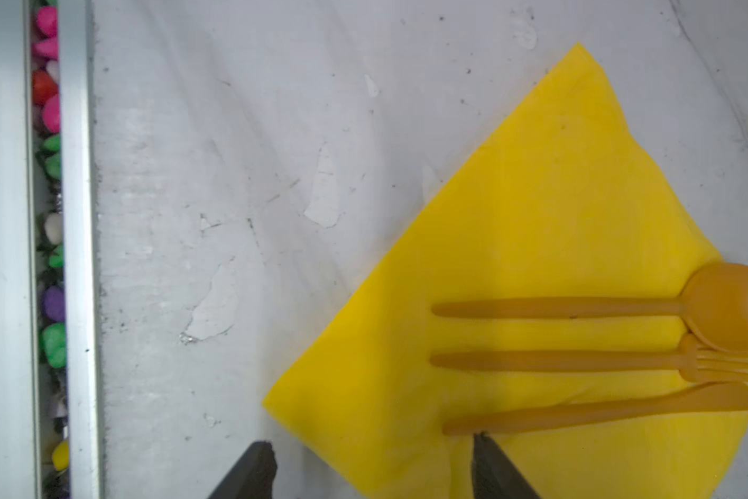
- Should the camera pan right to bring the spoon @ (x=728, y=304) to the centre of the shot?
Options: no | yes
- yes
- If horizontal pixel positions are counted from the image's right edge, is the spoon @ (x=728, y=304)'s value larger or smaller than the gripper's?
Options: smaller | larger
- smaller
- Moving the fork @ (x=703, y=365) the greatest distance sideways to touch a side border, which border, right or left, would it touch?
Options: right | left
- left
